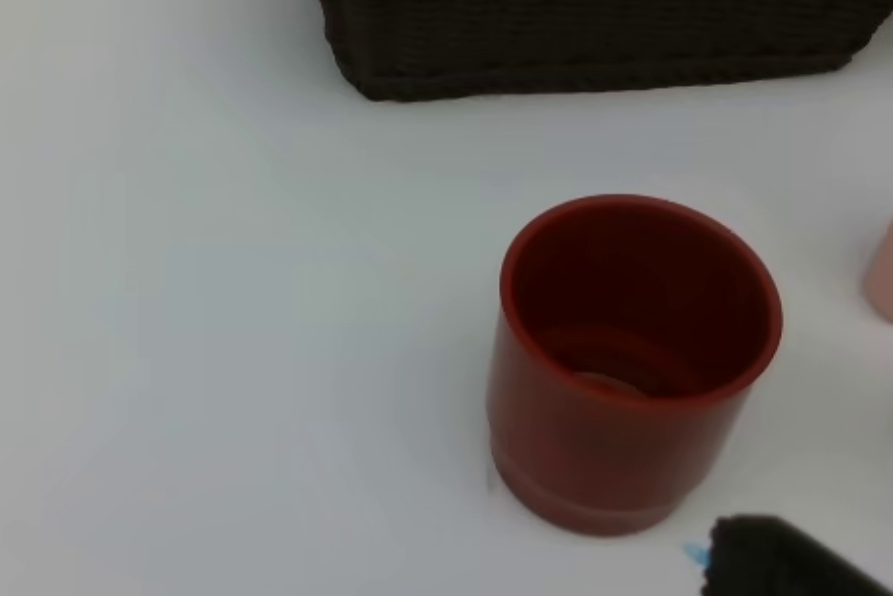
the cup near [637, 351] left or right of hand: Right
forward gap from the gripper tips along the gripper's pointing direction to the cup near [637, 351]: 290 millimetres
